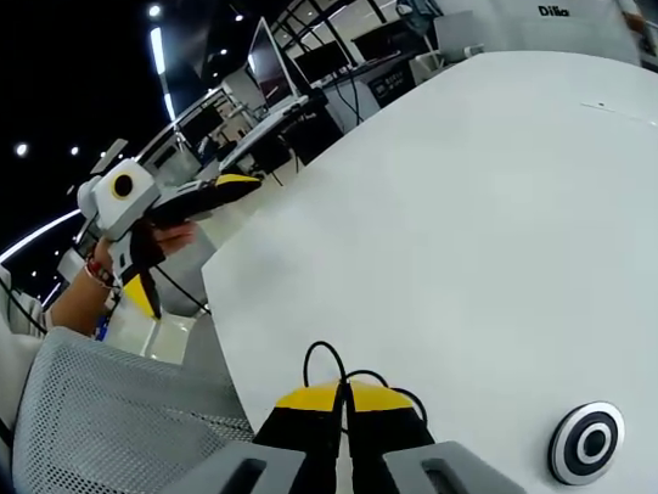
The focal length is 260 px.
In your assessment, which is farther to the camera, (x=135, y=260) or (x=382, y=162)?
(x=382, y=162)

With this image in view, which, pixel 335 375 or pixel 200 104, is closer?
pixel 335 375

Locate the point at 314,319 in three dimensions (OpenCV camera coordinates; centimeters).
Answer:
(-1.2, 6.1, 21.1)

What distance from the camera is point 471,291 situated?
0.491ft

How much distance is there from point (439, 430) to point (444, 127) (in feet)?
1.25

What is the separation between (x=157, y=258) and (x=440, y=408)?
334mm

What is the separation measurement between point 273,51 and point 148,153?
18.864 feet

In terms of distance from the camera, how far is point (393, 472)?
0.04 m

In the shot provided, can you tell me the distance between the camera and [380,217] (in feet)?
0.85

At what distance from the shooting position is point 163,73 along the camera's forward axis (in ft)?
8.17

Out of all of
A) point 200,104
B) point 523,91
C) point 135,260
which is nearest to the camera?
point 135,260

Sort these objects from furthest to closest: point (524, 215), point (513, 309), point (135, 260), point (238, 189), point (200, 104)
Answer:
1. point (200, 104)
2. point (238, 189)
3. point (135, 260)
4. point (524, 215)
5. point (513, 309)

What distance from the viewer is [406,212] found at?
0.24 metres

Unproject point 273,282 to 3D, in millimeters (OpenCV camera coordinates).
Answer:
(-62, 40, 281)

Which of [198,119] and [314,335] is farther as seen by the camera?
[198,119]

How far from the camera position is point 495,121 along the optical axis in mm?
275

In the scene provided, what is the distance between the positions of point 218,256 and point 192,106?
562.9 centimetres

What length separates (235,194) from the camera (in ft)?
0.81

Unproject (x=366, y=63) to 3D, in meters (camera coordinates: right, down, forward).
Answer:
(0.362, -1.860, 2.108)

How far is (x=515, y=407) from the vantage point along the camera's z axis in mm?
86

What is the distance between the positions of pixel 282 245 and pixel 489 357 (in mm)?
270

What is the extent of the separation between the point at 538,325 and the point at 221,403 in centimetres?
25.3

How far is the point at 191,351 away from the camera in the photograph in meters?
0.88
